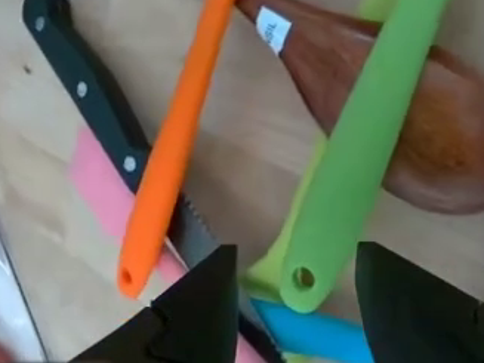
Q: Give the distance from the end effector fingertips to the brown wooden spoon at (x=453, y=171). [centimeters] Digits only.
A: 4.9
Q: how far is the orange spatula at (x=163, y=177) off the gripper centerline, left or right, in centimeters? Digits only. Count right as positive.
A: -4.0
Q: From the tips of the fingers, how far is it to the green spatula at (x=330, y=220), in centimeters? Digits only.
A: 2.1
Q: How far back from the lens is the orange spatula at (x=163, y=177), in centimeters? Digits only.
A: 16.6
